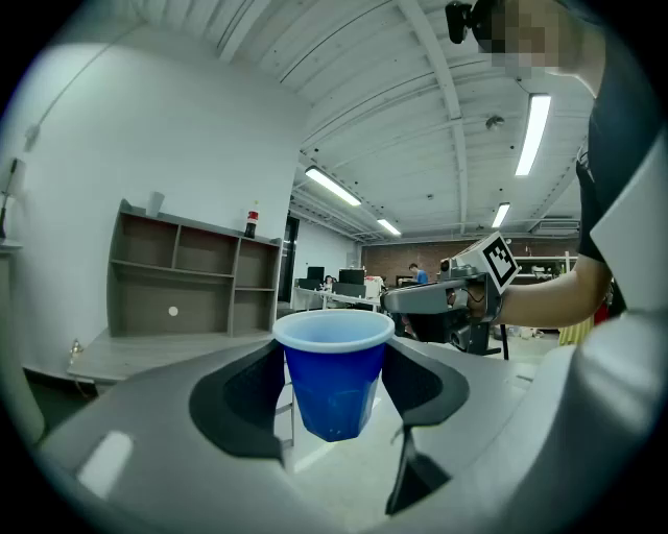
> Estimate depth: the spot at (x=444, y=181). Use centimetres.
237 centimeters.
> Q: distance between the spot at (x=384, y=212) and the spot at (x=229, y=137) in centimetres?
384 centimeters.
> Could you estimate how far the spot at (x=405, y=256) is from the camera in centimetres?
520 centimeters.
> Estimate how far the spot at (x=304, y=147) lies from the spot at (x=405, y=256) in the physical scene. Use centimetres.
456 centimeters.
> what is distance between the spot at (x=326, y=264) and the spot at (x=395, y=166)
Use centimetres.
348 centimeters.
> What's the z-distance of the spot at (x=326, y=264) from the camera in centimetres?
507 centimeters.
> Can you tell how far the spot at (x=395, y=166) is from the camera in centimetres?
226 centimeters.
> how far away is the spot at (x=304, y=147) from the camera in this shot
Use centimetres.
204 centimeters.
